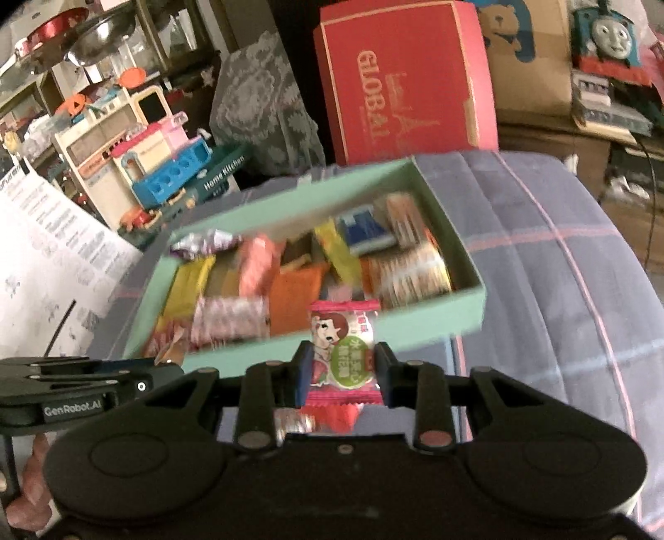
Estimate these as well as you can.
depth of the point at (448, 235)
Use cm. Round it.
30
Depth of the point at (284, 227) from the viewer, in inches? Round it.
17
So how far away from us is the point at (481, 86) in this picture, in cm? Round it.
46
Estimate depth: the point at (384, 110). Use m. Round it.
0.54
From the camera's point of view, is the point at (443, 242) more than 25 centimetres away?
yes
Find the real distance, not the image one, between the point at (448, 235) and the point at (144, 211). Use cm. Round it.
90
